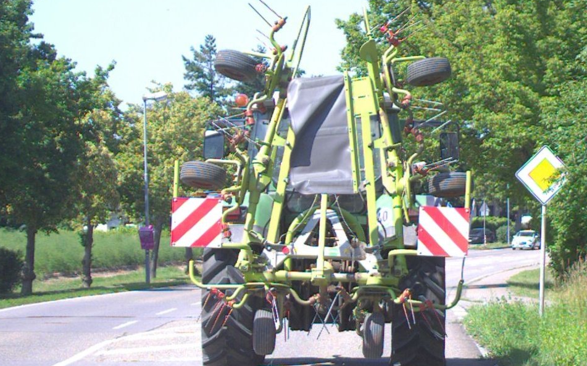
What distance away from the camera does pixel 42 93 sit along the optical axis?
60066 mm

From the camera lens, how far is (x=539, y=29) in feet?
195

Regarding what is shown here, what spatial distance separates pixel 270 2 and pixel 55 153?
4609 cm

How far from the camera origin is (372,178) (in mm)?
17272

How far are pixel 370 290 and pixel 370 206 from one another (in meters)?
0.80

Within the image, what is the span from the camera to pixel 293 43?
1845cm

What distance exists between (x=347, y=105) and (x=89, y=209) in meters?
60.4

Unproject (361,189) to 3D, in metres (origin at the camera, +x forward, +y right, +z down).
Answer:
(17.33, 0.56, 0.05)

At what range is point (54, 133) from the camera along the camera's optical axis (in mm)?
63420

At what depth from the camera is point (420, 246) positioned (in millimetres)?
17912

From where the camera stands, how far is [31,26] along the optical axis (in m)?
61.4

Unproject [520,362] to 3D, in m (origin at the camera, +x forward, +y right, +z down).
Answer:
(22.20, 2.39, 1.89)

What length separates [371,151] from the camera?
1738cm

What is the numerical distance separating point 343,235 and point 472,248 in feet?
3.77

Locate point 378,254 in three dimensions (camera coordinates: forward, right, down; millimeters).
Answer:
(18077, 728, 606)

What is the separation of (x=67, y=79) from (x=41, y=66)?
3.06 feet

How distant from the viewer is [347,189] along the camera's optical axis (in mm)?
17329

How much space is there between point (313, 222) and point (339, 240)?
941mm
